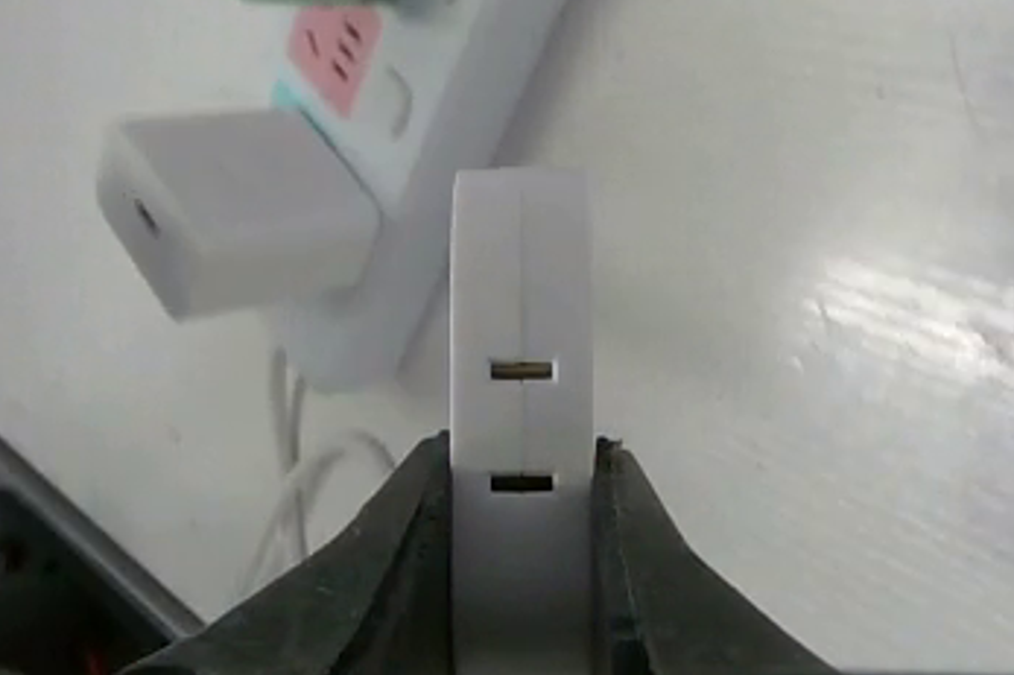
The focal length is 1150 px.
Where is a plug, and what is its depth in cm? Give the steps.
Pixel: (524, 302)
Edge pixels: (452, 431), (595, 429)
Span in pixels = sqrt((595 - 452)^2 + (431 - 429)^2) = 143 px
Actual span ≈ 1.6 cm
Depth = focal length * actual span / span in pixels = 1150 * 1.6 / 143 = 12.9 cm
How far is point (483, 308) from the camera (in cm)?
13.0
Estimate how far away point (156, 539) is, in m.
0.537
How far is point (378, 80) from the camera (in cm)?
31.0
